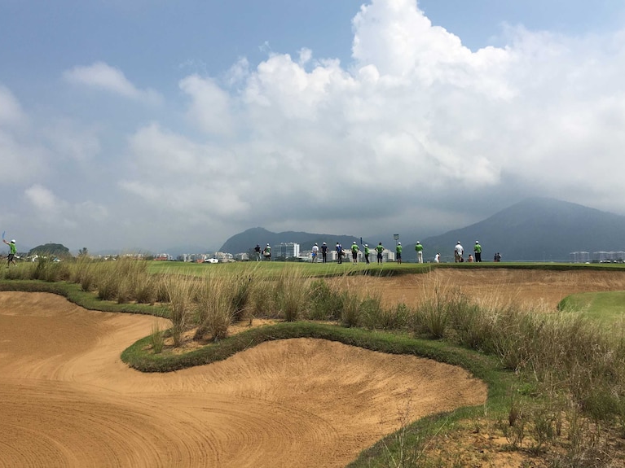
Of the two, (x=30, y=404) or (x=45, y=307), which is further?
(x=45, y=307)

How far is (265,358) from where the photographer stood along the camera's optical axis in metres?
10.6

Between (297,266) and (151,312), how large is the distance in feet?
18.4

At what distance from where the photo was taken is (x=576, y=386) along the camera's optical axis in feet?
20.8

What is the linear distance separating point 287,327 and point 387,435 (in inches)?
231

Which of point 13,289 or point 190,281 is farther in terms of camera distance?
point 13,289

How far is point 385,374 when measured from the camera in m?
9.22

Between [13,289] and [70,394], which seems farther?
[13,289]

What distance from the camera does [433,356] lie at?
30.7 feet

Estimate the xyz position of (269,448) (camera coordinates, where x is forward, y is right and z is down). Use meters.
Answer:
(6.49, -0.65, 3.26)

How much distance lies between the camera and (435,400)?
7802 mm

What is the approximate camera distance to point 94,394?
9005 millimetres

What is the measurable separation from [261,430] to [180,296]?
602 cm

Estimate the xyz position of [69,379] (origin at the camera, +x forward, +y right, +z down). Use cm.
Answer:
(1014, -576, 347)

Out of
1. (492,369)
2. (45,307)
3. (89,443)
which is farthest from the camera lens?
(45,307)

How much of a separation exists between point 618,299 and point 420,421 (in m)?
15.3

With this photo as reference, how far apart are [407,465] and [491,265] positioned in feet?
95.9

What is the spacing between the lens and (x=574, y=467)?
14.2 feet

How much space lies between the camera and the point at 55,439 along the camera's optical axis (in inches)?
268

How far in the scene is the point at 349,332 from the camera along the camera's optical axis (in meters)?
11.2

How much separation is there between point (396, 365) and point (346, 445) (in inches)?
135

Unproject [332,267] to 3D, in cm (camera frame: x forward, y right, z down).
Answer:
(2655, 125, 209)

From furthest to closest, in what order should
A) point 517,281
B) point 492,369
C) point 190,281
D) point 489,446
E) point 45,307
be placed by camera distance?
point 517,281 > point 45,307 > point 190,281 > point 492,369 > point 489,446
